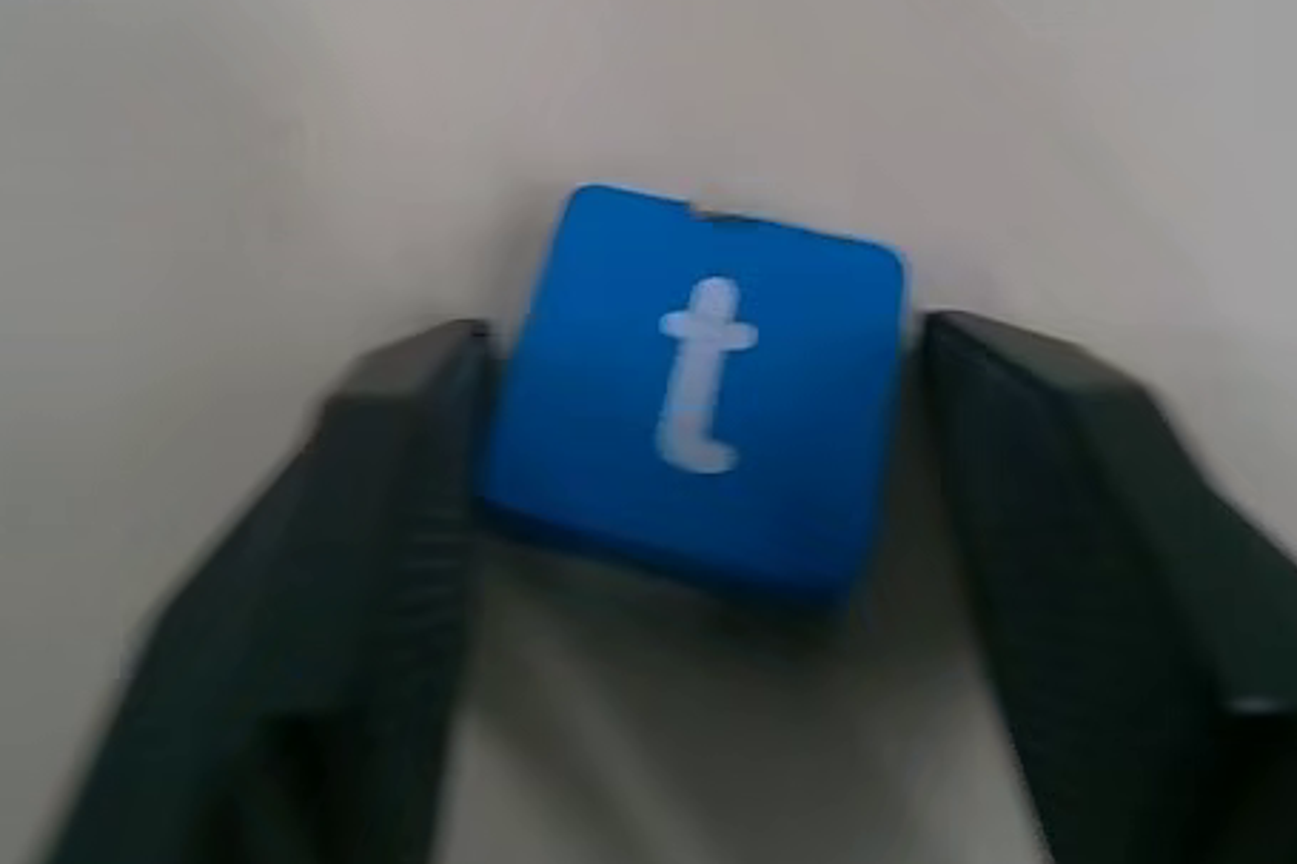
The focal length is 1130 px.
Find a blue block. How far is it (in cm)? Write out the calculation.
Location: (696, 409)
Opposite edges: (515, 354), (888, 434)
Span in pixels = sqrt((888 - 515)^2 + (434 - 354)^2) = 381 px
True span ≈ 3.2 cm
Depth = focal length * true span / span in pixels = 1130 * 3.2 / 381 = 9.5 cm
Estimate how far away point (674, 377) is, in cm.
9.5
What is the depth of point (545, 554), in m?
0.095
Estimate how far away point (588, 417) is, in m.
0.094
